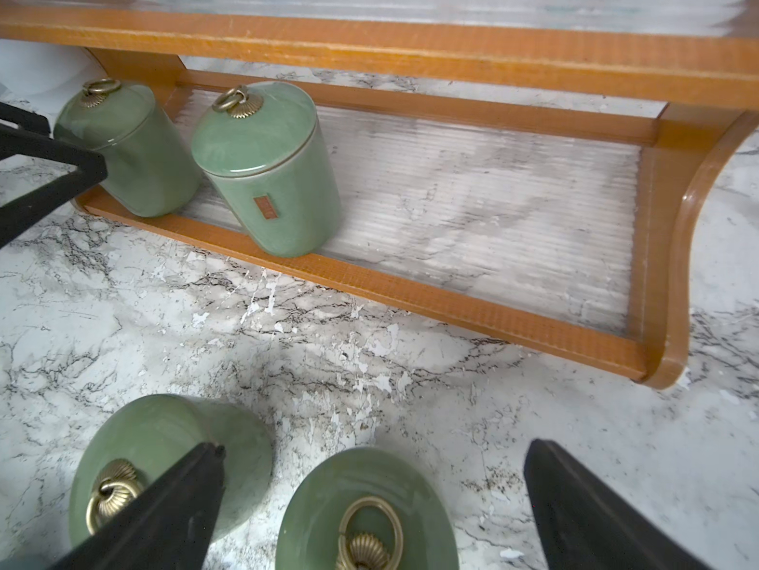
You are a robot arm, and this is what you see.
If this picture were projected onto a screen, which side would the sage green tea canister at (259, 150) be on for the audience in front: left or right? left
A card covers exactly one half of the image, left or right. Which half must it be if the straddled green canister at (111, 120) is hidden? left
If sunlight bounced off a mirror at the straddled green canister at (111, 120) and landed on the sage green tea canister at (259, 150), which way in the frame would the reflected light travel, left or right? right
